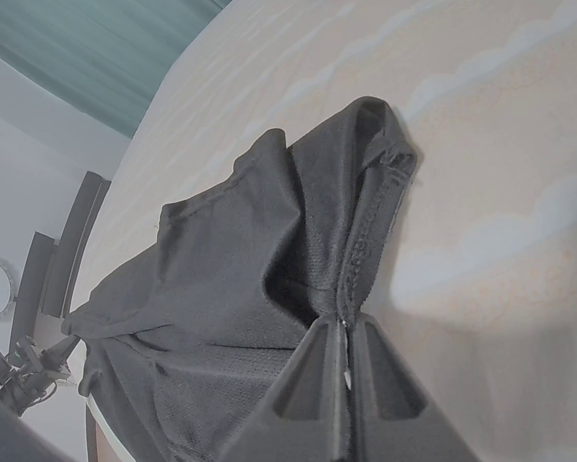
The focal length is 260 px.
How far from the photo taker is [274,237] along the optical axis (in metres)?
0.123

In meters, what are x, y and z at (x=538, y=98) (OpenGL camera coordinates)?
(0.094, 0.047, -0.064)

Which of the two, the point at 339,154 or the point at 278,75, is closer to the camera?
the point at 339,154

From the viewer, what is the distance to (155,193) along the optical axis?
0.367 m

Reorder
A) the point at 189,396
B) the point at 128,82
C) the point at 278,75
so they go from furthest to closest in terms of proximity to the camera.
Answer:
the point at 128,82, the point at 278,75, the point at 189,396

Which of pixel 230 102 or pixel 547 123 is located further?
pixel 230 102

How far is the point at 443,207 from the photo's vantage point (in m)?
0.087

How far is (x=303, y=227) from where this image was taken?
0.379ft

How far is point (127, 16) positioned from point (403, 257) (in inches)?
81.39

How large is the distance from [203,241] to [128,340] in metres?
0.168

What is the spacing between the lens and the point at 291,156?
0.135 metres

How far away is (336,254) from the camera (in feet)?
0.325

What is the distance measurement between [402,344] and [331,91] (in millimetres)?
148

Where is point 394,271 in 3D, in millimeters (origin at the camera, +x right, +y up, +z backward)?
(39, -16, -95)

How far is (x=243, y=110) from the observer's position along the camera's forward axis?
0.241 m

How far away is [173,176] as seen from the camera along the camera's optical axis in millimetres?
328

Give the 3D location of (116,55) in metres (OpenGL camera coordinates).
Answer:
(-1.314, 1.171, -1.523)

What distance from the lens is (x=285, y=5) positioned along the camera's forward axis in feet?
0.994

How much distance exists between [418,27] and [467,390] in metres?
0.181

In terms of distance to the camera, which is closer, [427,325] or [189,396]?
[427,325]

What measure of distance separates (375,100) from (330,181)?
0.044 m

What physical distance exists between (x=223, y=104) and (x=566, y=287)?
0.335 m

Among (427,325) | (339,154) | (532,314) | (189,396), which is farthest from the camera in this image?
(189,396)
